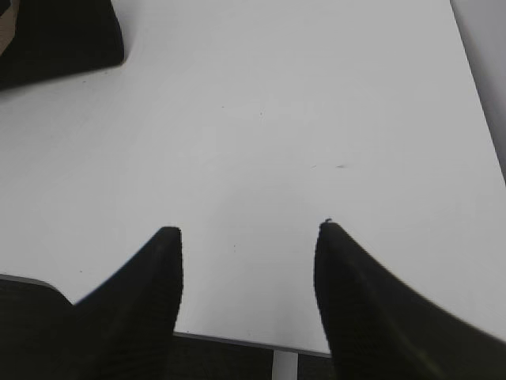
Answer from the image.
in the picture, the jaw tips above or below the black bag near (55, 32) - below
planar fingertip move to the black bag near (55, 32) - left by 18.2 cm; up by 4.2 cm
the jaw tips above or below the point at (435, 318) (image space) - above
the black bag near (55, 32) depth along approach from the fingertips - 30.5 cm
